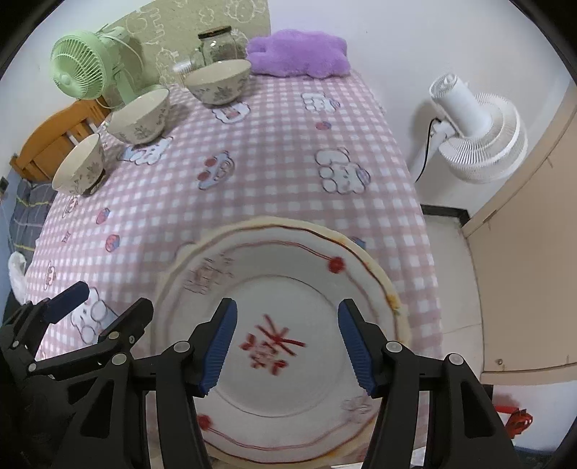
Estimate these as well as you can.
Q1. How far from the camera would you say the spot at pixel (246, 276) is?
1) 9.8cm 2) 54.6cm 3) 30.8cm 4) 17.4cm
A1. 4

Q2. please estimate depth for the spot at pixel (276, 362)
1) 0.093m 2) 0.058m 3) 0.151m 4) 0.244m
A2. 3

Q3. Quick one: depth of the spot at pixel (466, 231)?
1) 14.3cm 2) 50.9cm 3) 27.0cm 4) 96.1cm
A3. 4

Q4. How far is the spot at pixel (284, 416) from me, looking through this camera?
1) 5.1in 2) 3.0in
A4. 1

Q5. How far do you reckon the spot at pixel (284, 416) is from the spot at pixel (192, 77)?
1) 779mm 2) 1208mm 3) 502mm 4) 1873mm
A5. 3

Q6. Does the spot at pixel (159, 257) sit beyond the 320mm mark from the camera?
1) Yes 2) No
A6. 2

